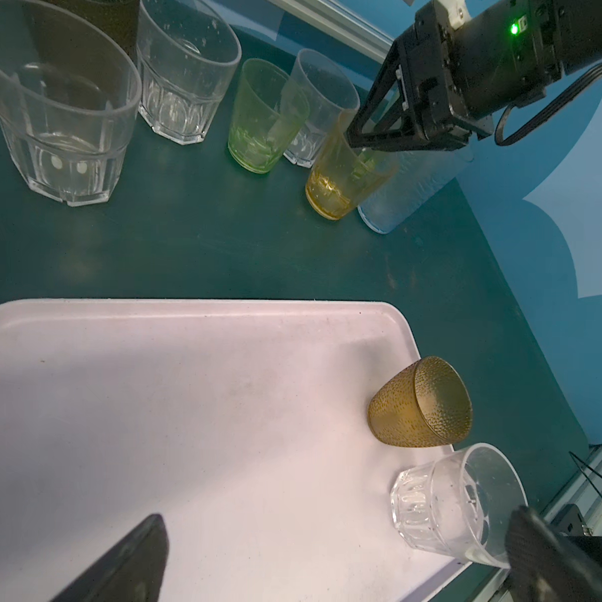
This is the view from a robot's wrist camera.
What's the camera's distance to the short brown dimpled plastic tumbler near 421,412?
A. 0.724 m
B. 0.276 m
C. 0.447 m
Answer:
B
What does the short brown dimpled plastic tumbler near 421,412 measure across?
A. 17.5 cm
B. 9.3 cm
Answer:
B
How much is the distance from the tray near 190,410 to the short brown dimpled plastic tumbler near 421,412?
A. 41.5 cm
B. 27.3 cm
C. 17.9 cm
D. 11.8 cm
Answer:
C
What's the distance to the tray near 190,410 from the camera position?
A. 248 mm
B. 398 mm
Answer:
A
